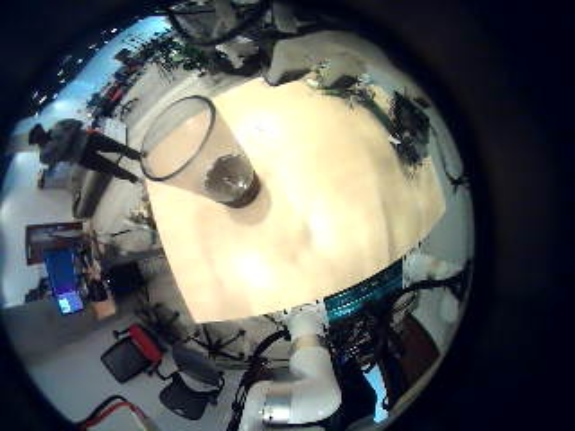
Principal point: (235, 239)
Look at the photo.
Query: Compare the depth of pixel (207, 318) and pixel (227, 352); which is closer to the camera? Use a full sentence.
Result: Of the two, pixel (207, 318) and pixel (227, 352), the one nearest the camera is pixel (207, 318).
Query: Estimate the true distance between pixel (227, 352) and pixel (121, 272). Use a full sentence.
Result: A straight line from pixel (227, 352) to pixel (121, 272) would be 184 centimeters long.
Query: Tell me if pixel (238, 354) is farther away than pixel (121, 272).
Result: No.
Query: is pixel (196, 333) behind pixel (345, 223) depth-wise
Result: Yes.
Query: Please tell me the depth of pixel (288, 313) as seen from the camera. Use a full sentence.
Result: Along the camera's viewing axis, pixel (288, 313) is 38 centimeters out.
